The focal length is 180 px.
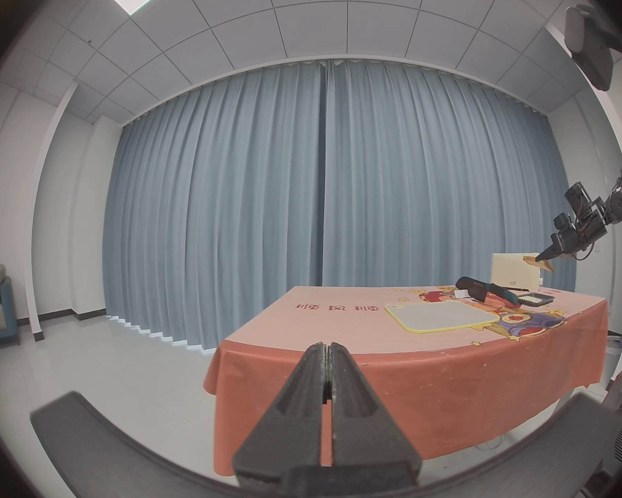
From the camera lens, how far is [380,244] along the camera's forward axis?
4.118 ft

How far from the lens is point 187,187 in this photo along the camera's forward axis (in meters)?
1.506

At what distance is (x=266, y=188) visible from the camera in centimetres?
138.6

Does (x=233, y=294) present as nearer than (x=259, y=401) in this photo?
No

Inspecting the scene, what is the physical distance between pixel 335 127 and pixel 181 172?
5.008 ft

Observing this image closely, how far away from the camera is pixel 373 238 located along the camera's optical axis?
1292mm

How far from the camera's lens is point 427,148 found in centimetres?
120.8

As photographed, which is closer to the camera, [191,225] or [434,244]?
[434,244]

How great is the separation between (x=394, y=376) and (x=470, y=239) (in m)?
1.525

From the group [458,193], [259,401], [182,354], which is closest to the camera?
[259,401]

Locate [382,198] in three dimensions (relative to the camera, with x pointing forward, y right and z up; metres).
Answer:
(1.250, 0.511, 0.364)

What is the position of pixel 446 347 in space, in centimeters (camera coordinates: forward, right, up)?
(23.2, 22.1, -16.1)

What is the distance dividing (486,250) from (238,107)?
260.6cm

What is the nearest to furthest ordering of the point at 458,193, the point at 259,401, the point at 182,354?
the point at 259,401, the point at 458,193, the point at 182,354

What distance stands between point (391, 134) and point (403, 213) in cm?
66.7

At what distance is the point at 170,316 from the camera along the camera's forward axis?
150.7 cm

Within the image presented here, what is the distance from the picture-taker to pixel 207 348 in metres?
1.467

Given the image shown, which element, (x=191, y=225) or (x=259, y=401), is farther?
(x=191, y=225)

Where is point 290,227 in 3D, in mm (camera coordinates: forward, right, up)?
(1355, -150, 161)

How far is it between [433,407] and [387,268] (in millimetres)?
1120

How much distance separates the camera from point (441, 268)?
121.3 centimetres

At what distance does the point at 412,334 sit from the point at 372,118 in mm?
1617

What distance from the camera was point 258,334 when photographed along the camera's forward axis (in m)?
0.327
